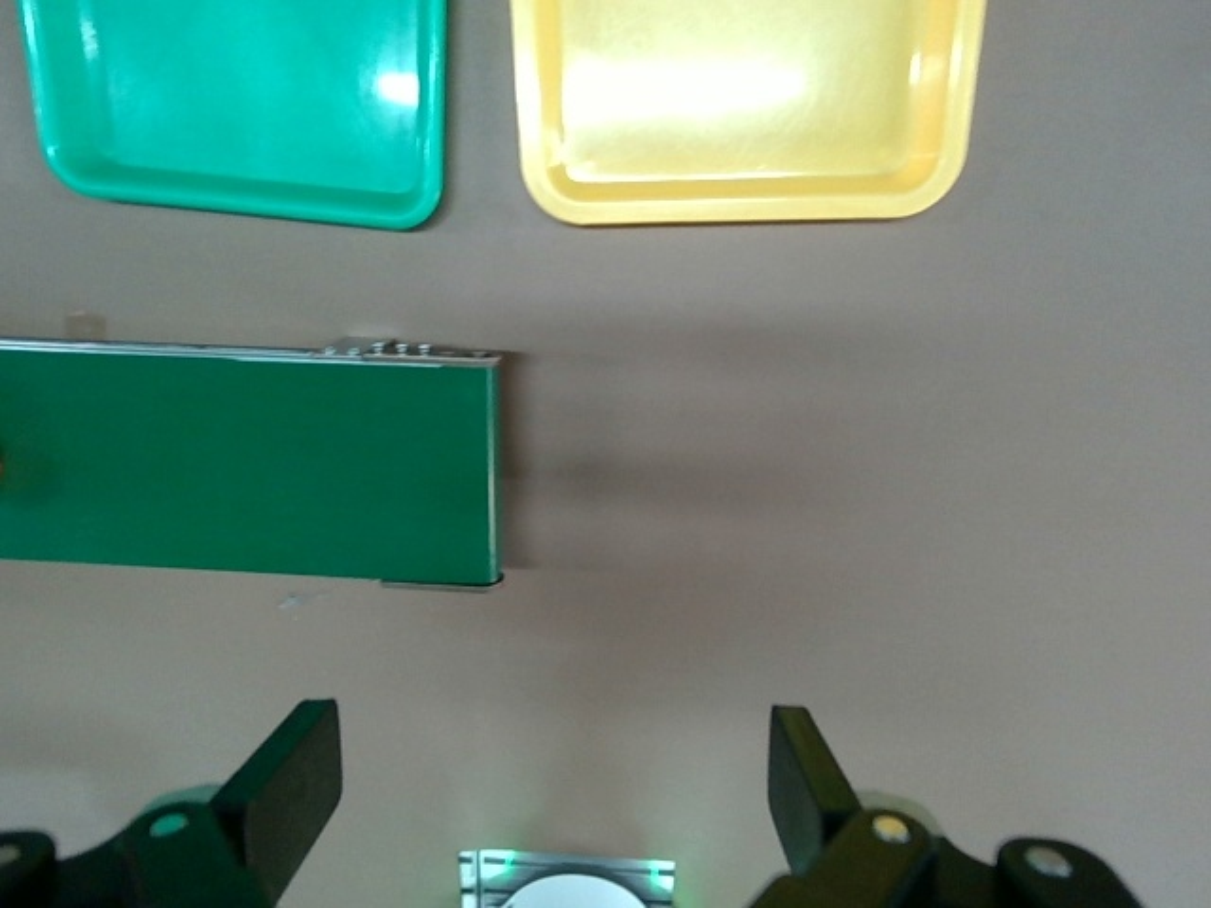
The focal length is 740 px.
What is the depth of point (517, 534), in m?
0.558
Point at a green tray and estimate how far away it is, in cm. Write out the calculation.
Position in the image: (279, 108)
Edge pixels: (36, 114), (443, 114)
Size in pixels = 443 - 36 = 407 px
Physical size ≈ 25.3 cm
Depth = focal length × physical size / size in pixels = 740 × 25.3 / 407 = 46.0 cm
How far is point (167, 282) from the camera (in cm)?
50.5
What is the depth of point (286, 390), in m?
0.453
